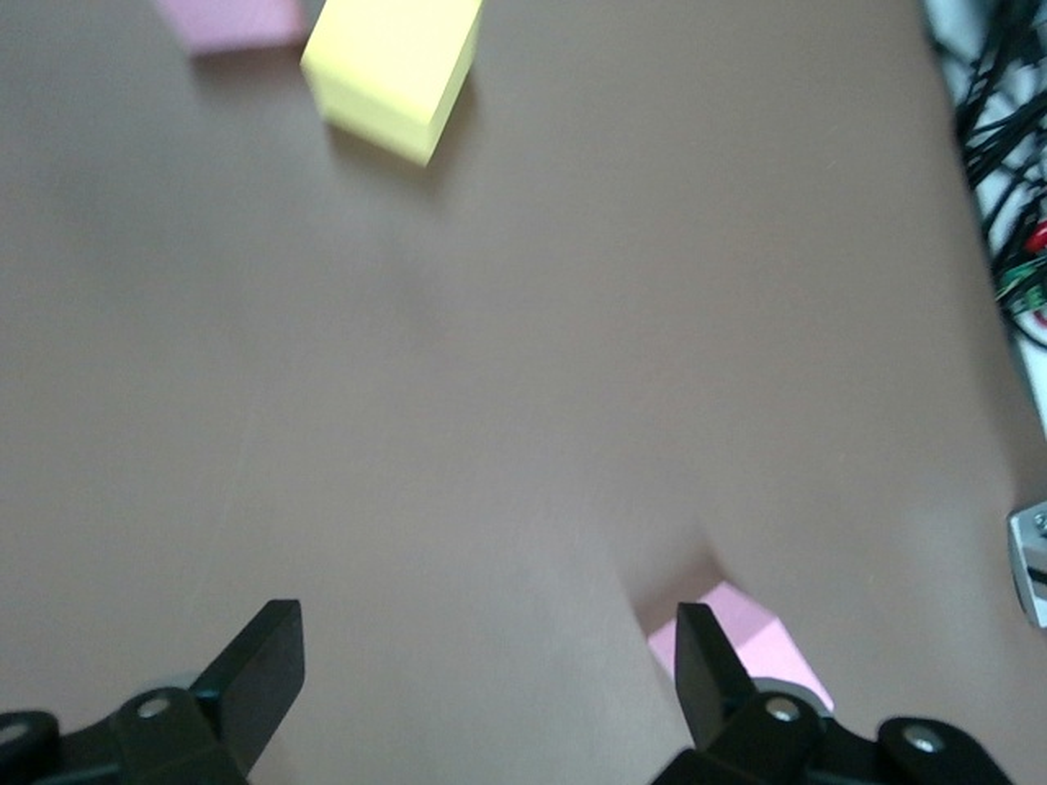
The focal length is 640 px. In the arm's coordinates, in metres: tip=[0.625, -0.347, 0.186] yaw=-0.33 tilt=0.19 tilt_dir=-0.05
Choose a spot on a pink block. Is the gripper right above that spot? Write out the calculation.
Pink block: at (208, 25)
Going straight down, the gripper lands at: (449, 501)
Gap right in the image ≈ -0.111 m
Gap up in the image ≈ 0.241 m
Image right, in the arm's axes = (cos(yaw), sin(yaw)) = (cos(-0.33), sin(-0.33)) = (0.946, -0.324)
Image up, in the arm's axes = (-sin(yaw), cos(yaw)) = (0.324, 0.946)
Move = gap right * image right + gap up * image up = -0.111 * (0.946, -0.324) + 0.241 * (0.324, 0.946) = (-0.027, 0.264) m
New position = tip + move = (0.625, -0.347) + (-0.027, 0.264) = (0.598, -0.083) m
Distance to move = sqrt((-0.027)^2 + 0.264^2) = 0.265 m
Lined up (within 0.02 m)? 0.265 >= 0.02, so no
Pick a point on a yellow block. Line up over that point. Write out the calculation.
Yellow block: at (386, 64)
Going straight down, the gripper lands at: (449, 501)
Gap right in the image ≈ -0.026 m
Gap up in the image ≈ 0.206 m
Image right, in the arm's axes = (cos(yaw), sin(yaw)) = (cos(-0.33), sin(-0.33)) = (0.946, -0.324)
Image up, in the arm's axes = (-sin(yaw), cos(yaw)) = (0.324, 0.946)
Move = gap right * image right + gap up * image up = -0.026 * (0.946, -0.324) + 0.206 * (0.324, 0.946) = (0.042, 0.203) m
New position = tip + move = (0.625, -0.347) + (0.042, 0.203) = (0.667, -0.144) m
Distance to move = sqrt(0.042^2 + 0.203^2) = 0.207 m
Lined up before the move (within 0.02 m)? 0.207 >= 0.02, so no
